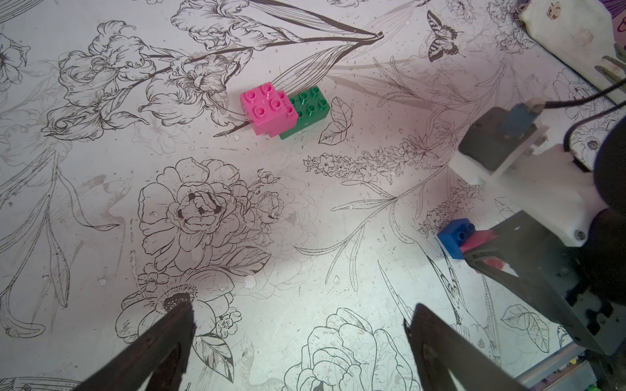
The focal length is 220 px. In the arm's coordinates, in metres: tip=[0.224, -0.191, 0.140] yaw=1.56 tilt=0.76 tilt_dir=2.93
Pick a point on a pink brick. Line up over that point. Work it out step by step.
Pink brick: at (266, 105)
Where the gripper would land: (278, 283)
Offset right in the image ≈ -0.021 m
Offset up in the image ≈ 0.145 m
Image right, in the arm's axes = (cos(yaw), sin(yaw)) = (cos(1.56), sin(1.56)) = (0.011, 1.000)
Image up, in the arm's axes = (-sin(yaw), cos(yaw)) = (-1.000, 0.011)
Move = offset right × image right + offset up × image up = -0.021 × (0.011, 1.000) + 0.145 × (-1.000, 0.011) = (-0.145, -0.019) m
New position = tip + move = (0.224, -0.191) + (-0.145, -0.019) = (0.079, -0.210) m
Length of the move = √((-0.145)² + (-0.019)²) = 0.146 m
Lined up before moving (within 0.02 m)? 0.146 ≥ 0.02, so no
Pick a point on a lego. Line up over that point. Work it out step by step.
Lego: at (459, 230)
Where the gripper would land: (278, 283)
Offset right in the image ≈ 0.196 m
Offset up in the image ≈ 0.050 m
Image right, in the arm's axes = (cos(yaw), sin(yaw)) = (cos(1.56), sin(1.56)) = (0.011, 1.000)
Image up, in the arm's axes = (-sin(yaw), cos(yaw)) = (-1.000, 0.011)
Move = offset right × image right + offset up × image up = 0.196 × (0.011, 1.000) + 0.050 × (-1.000, 0.011) = (-0.048, 0.197) m
New position = tip + move = (0.224, -0.191) + (-0.048, 0.197) = (0.176, 0.006) m
Length of the move = √((-0.048)² + 0.197²) = 0.203 m
Lined up before moving (within 0.02 m)? 0.203 ≥ 0.02, so no
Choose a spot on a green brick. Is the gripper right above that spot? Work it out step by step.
Green brick: at (311, 106)
Where the gripper would land: (278, 283)
Offset right in the image ≈ 0.029 m
Offset up in the image ≈ 0.174 m
Image right, in the arm's axes = (cos(yaw), sin(yaw)) = (cos(1.56), sin(1.56)) = (0.011, 1.000)
Image up, in the arm's axes = (-sin(yaw), cos(yaw)) = (-1.000, 0.011)
Move = offset right × image right + offset up × image up = 0.029 × (0.011, 1.000) + 0.174 × (-1.000, 0.011) = (-0.174, 0.031) m
New position = tip + move = (0.224, -0.191) + (-0.174, 0.031) = (0.050, -0.160) m
Length of the move = √((-0.174)² + 0.031²) = 0.177 m
Lined up (within 0.02 m)? 0.177 ≥ 0.02, so no
